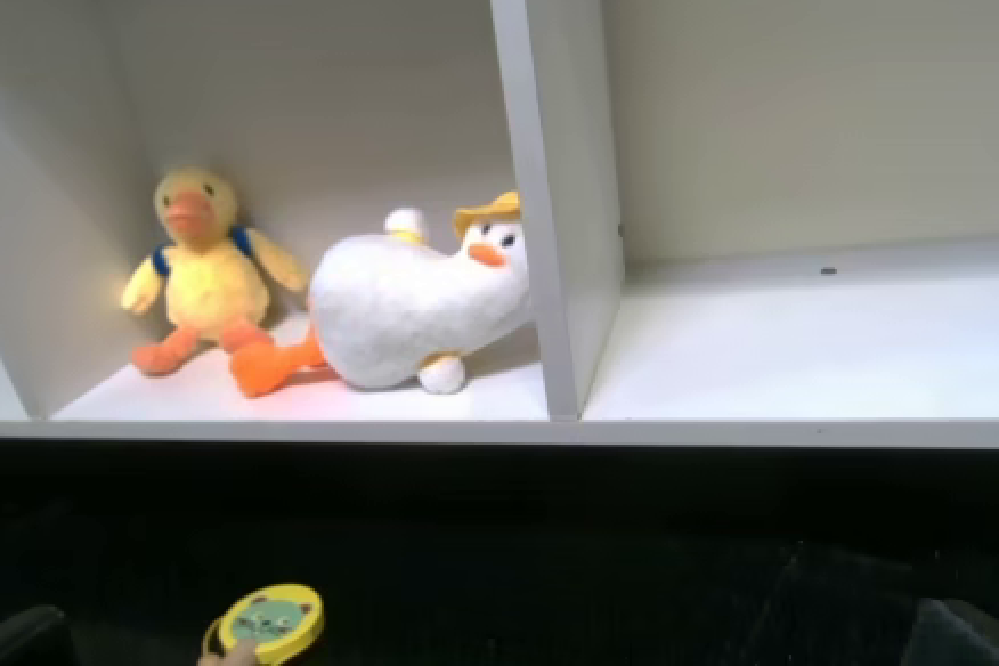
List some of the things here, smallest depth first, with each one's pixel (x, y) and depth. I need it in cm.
1. white duck plush toy: [391, 309], 35.0 cm
2. white shelf: [201, 400], 41.4 cm
3. yellow duck plush toy: [215, 290], 47.0 cm

